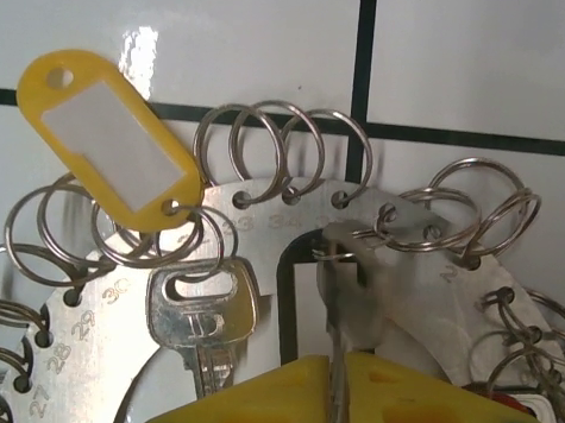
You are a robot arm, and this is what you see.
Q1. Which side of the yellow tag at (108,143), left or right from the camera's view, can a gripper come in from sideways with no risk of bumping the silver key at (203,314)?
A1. Left

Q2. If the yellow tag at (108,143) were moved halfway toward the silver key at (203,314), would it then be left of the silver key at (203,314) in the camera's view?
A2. Yes

